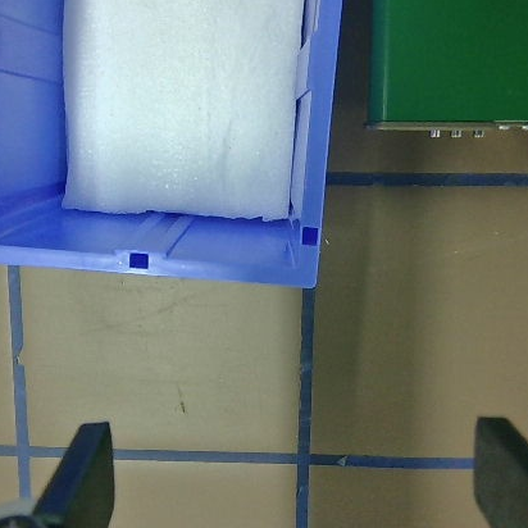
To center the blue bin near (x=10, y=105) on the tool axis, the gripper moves 15 centimetres to the left and 10 centimetres up.
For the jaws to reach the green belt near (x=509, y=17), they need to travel 15 centimetres to the right, 16 centimetres up and 23 centimetres forward.
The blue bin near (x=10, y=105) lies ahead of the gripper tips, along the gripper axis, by 21 centimetres.
